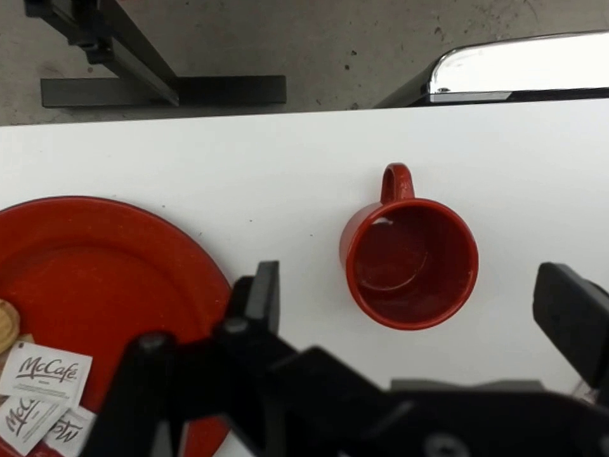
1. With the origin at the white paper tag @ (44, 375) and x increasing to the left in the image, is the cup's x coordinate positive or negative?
negative
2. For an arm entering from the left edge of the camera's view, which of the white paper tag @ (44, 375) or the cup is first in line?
the white paper tag
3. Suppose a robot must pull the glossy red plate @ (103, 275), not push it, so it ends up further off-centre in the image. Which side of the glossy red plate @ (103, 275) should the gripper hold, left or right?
left
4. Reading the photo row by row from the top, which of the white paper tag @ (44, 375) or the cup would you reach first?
the cup
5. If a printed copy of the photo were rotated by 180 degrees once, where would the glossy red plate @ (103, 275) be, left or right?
right
